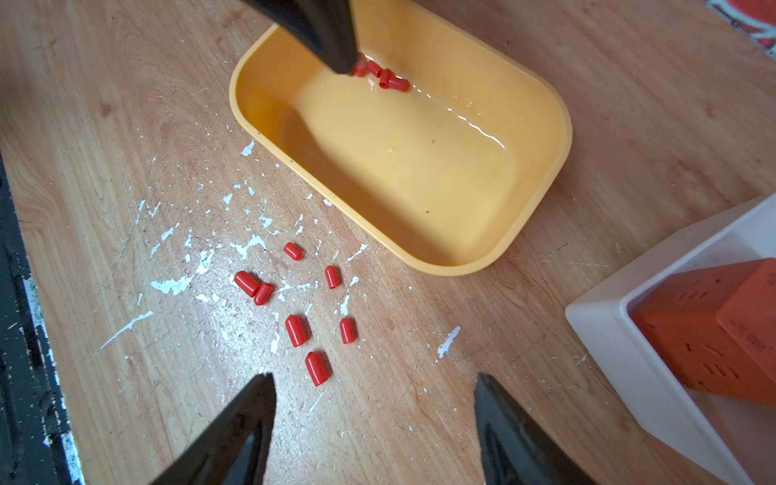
What offset, measured in the gripper's frame, separates the fingertips from the white bin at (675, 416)?
right by 6.6 in, down by 2.7 in, forward by 1.4 in
Camera view: the orange block left or right of the gripper?
right
Range to the orange block?
6.9 in
